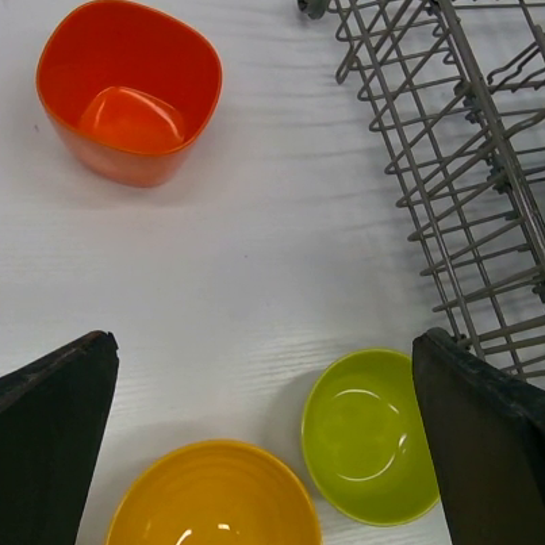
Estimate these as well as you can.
Can the hand, opened 5.1cm, get around the red-orange bowl at x=127, y=76?
Answer: No
I need the actual distance from the orange-yellow bowl at x=218, y=525 to the rack at x=482, y=96, not the on-screen one. A rough figure will do.
Answer: The orange-yellow bowl at x=218, y=525 and the rack at x=482, y=96 are 31cm apart.
Of the two, the lime green bowl at x=365, y=448 and the rack, which one is farther back?
Answer: Between the lime green bowl at x=365, y=448 and the rack, the one lying at greater depth is the lime green bowl.
